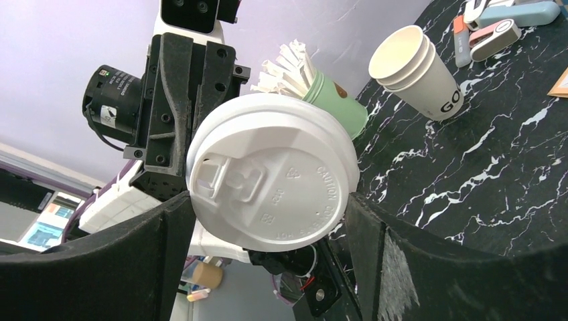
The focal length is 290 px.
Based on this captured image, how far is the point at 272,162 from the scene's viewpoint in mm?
131

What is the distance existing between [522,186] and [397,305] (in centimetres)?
35.6

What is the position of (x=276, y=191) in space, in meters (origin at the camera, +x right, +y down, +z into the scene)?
(-0.004, 0.013, 0.139)

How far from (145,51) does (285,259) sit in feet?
1.641

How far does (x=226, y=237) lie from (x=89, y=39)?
2.015ft

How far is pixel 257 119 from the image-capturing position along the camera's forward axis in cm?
12.3

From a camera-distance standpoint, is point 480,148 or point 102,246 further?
point 480,148

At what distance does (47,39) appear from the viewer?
0.553 metres

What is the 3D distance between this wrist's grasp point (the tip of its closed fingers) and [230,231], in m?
0.027

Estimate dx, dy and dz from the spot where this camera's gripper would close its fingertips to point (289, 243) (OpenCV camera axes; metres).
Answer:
(0.010, 0.024, 0.003)

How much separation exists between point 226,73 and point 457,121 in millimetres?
392

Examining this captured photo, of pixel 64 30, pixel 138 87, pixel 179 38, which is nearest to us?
pixel 179 38

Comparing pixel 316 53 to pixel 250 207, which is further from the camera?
pixel 316 53

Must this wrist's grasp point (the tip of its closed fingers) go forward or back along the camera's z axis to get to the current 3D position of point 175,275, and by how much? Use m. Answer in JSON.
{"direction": "back", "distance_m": 0.031}

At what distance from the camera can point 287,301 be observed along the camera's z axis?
57.2 centimetres

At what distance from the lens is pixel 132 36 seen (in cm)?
58.0

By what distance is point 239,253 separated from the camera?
0.477 metres

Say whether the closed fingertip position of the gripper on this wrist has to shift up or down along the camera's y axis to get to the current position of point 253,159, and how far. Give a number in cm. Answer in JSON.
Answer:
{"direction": "up", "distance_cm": 1.9}

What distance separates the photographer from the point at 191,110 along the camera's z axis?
179mm

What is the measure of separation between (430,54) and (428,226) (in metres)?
0.238

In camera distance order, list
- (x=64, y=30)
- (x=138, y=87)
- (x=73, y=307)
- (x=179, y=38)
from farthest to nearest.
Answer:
(x=64, y=30) > (x=138, y=87) > (x=179, y=38) > (x=73, y=307)

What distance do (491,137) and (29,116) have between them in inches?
33.68

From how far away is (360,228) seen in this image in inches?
4.54

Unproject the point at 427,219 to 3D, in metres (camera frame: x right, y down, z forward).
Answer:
(0.205, 0.080, 0.414)

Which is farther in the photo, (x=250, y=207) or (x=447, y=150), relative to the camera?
(x=447, y=150)

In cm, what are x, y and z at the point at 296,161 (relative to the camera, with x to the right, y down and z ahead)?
(0.5, -0.1, 13.1)

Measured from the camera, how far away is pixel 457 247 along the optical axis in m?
0.076
